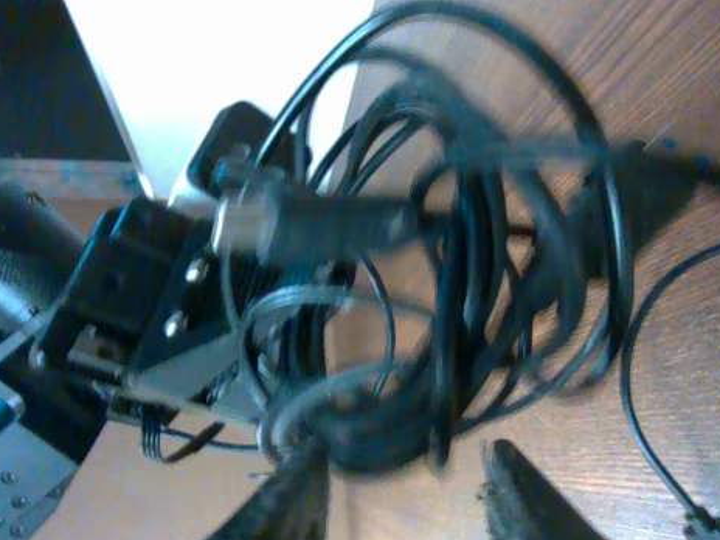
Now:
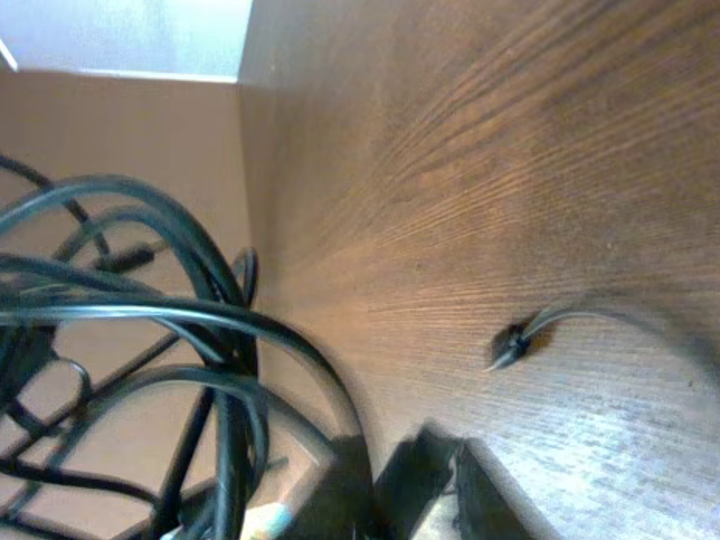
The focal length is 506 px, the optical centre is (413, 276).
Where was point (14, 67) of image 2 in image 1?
[150, 196]
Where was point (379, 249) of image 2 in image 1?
hidden
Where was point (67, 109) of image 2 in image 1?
hidden
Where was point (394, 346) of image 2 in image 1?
hidden
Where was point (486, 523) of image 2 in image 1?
on the gripper
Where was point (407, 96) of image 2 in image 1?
hidden
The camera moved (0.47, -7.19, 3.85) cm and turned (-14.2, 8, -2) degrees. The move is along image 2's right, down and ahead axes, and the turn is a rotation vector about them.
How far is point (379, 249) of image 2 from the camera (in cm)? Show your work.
Match in image 1: hidden, so can't triangulate
Estimated depth ≈ 35.4 cm
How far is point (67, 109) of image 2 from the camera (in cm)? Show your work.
Match in image 1: hidden, so can't triangulate
Estimated depth ≈ 85.7 cm
